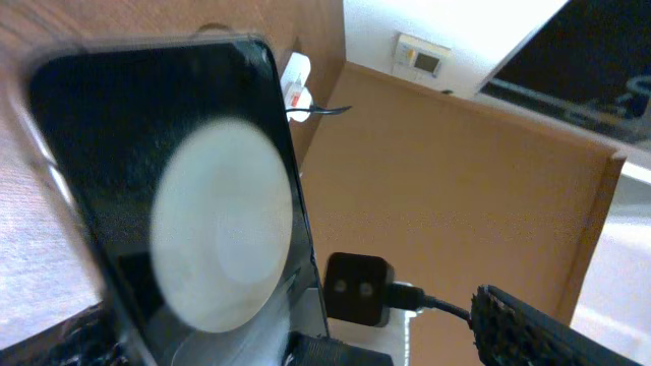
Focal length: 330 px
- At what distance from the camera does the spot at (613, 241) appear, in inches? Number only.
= 78.2
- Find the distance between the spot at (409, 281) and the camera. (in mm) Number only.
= 848
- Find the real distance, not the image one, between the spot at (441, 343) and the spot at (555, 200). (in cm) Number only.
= 46.5
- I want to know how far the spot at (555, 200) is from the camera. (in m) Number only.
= 0.841
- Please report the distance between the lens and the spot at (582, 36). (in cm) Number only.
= 57.3
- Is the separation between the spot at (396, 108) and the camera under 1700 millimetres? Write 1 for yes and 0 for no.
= 1
